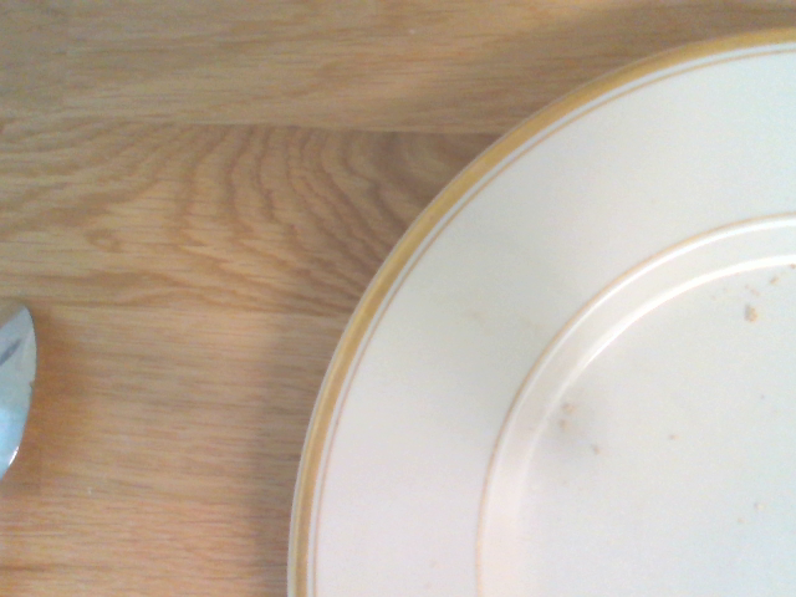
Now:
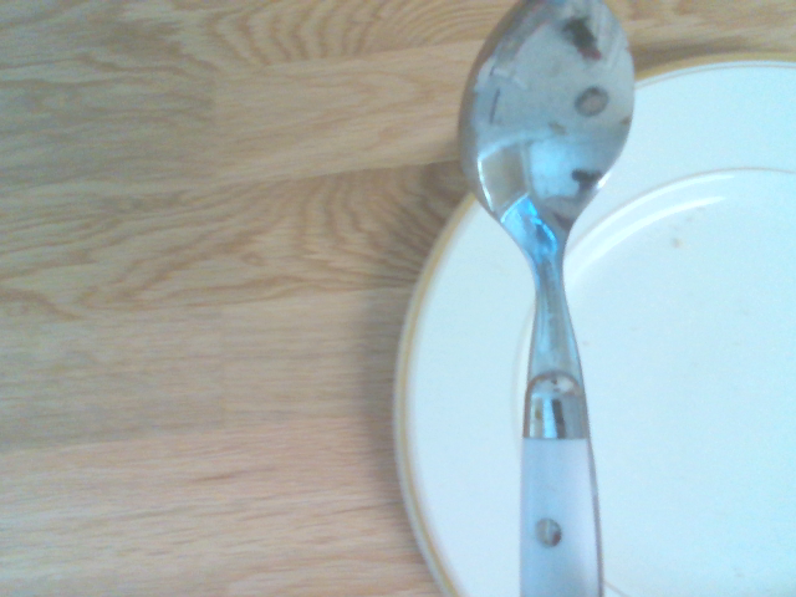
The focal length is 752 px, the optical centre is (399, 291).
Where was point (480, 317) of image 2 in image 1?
[439, 390]
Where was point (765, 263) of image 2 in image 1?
out of view
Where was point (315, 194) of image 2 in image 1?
[211, 153]
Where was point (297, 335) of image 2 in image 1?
[162, 368]
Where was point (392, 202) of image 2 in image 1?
[329, 181]
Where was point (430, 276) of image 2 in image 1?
[368, 318]
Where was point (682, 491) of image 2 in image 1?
out of view
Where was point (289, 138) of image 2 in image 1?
[180, 58]
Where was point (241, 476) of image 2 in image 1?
[57, 569]
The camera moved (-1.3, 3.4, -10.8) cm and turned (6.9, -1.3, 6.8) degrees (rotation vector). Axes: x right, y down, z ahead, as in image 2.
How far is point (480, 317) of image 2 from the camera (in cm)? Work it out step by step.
In image 1: (439, 390)
Lens distortion: small
Without the rotation = (439, 390) rotated by (-6.9, 1.3, -6.8) degrees = (474, 477)
Shift in y = 477 - 317 = 160 px
Pixels from centre = 477 - 291 = 186 px
Depth = (focal length * move down - pixels from centre * move ahead) / shift = (752 * 3.4 - 186 * (-10.8)) / 160 = (2556.8 - (-2008.8)) / 160 = 4565.6 / 160 = 28.5 cm
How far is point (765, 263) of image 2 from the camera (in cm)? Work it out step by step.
In image 1: out of view, so can't triangulate
Estimated depth: about 29.6 cm
